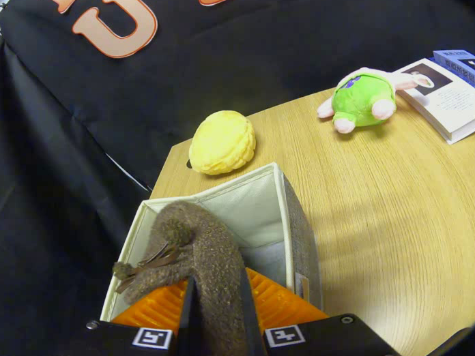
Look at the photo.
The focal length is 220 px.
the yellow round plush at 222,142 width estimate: 141 millimeters
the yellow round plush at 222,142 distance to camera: 452 millimeters
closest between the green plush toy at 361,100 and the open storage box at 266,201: the open storage box
